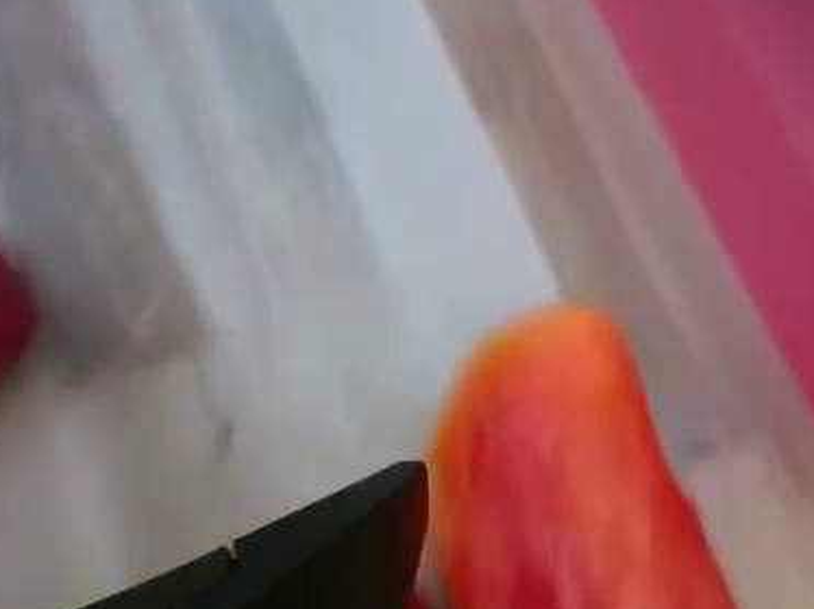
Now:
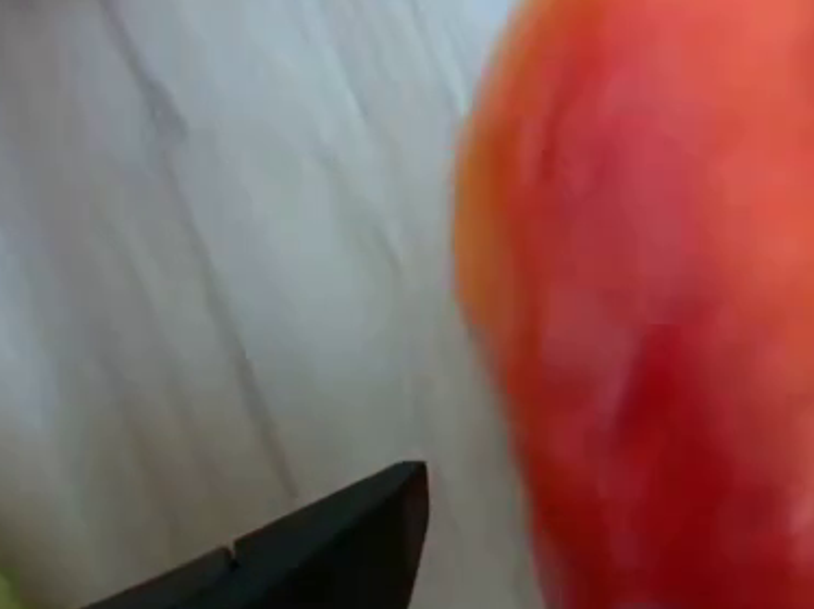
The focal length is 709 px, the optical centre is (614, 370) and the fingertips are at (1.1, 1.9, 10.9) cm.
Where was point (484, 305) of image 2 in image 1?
[440, 543]
